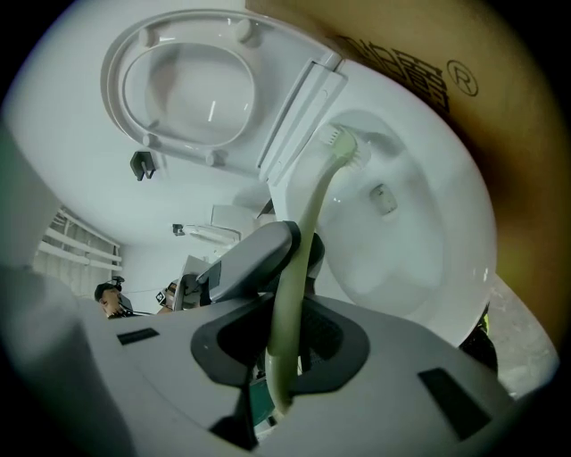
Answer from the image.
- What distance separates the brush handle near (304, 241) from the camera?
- 10.6 cm
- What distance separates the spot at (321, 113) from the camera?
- 21.7 cm
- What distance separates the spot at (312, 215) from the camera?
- 11.7 cm
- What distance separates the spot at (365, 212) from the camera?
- 39.7 cm
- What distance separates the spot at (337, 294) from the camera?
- 25.7 cm
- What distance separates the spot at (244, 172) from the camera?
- 41.2 cm
